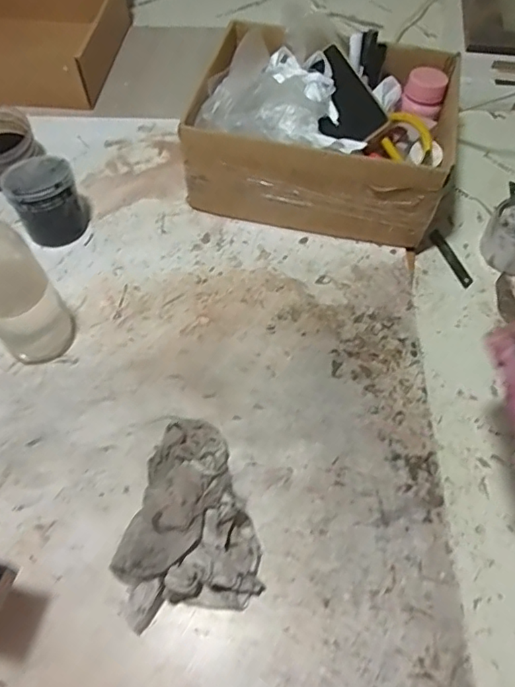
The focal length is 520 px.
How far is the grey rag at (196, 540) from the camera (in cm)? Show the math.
Opposite edges: (186, 418), (186, 604)
Real span ≈ 16.4 cm
Span in pixels = 604 − 418 = 186 px
Depth = focal length × real span / span in pixels = 520 × 16.4 / 186 = 45.8 cm
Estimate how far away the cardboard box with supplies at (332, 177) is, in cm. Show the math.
Opposite edges: (181, 120), (455, 165)
Real span ≈ 36.0 cm
Span in pixels = √((455 − 181)² + (165 − 120)²) = 278 px
Depth = focal length × real span / span in pixels = 520 × 36.0 / 278 = 67.3 cm
